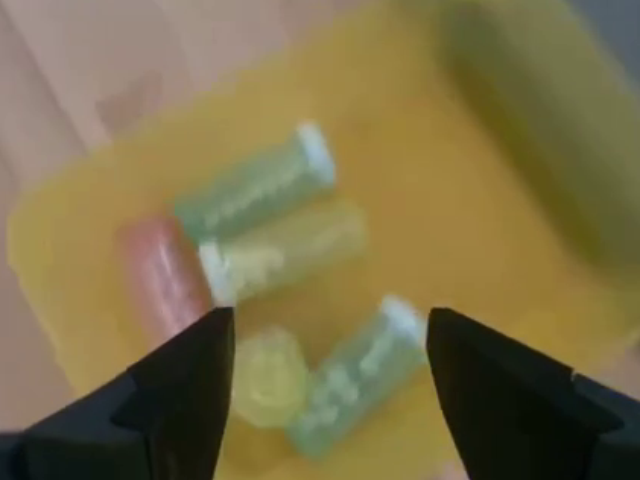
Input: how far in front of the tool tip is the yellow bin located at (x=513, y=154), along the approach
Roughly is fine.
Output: It's 11 centimetres.
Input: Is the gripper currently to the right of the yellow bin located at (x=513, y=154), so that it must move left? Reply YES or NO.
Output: NO
